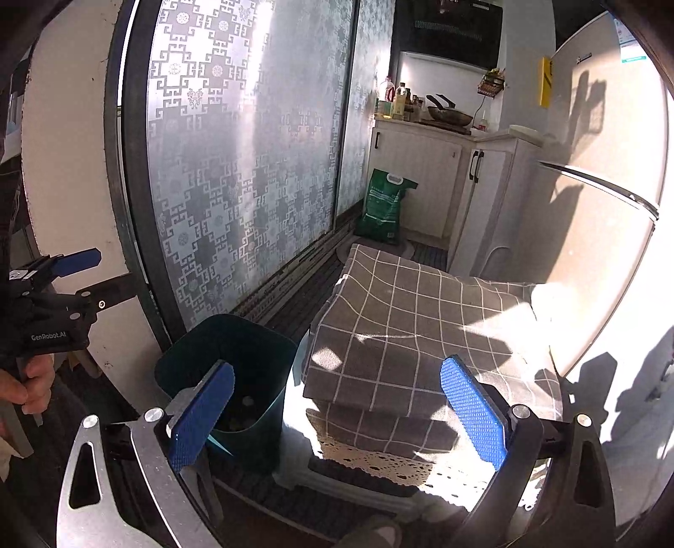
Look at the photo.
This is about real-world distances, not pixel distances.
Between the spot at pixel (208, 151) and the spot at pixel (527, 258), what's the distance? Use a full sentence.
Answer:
The segment joining the spot at pixel (208, 151) and the spot at pixel (527, 258) has a length of 27.2 inches.
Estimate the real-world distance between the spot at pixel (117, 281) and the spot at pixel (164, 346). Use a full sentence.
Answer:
The direct distance between the spot at pixel (117, 281) and the spot at pixel (164, 346) works out to 16.7 inches.
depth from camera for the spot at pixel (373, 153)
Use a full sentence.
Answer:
The z-distance from the camera to the spot at pixel (373, 153) is 54.7 inches.
